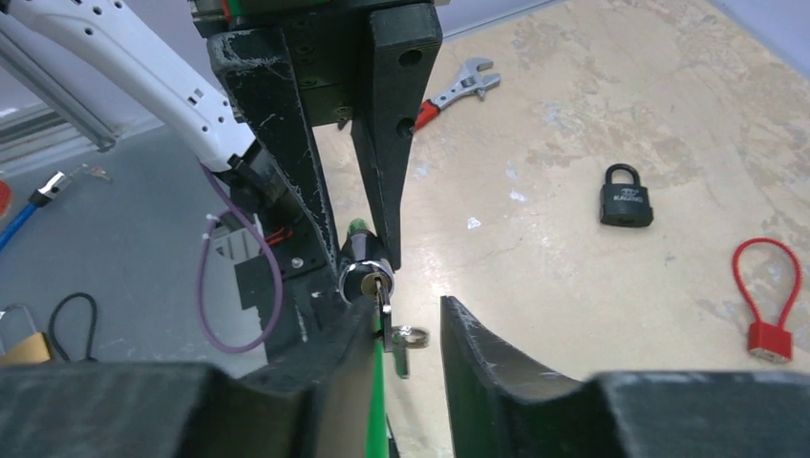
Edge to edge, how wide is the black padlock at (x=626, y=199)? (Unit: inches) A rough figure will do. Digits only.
2
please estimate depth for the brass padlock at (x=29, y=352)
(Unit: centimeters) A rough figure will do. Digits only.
50
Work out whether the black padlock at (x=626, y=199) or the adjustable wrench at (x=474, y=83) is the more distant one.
adjustable wrench
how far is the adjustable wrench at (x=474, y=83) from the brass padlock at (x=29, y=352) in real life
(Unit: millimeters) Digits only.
685
